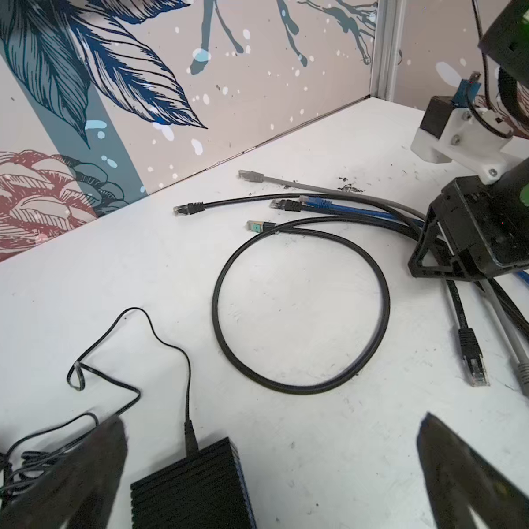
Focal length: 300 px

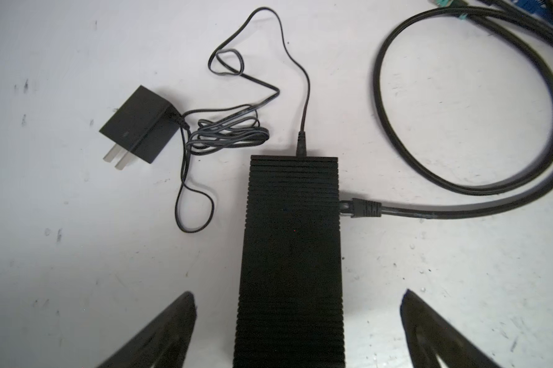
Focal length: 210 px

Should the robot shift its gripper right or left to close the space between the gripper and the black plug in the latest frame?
right
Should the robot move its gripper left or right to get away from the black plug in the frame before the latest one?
left
